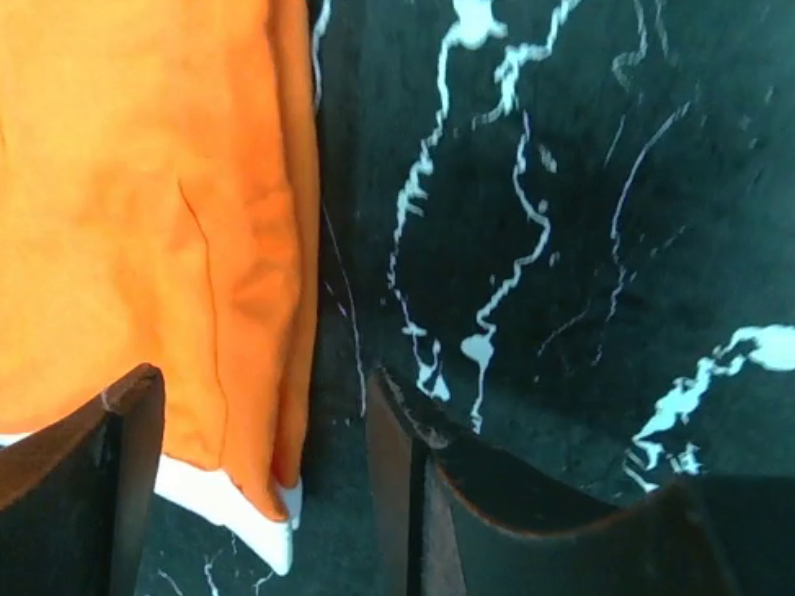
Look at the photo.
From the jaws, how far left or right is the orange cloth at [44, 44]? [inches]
2 in to the left
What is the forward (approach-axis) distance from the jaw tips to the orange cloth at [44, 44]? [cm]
7 cm
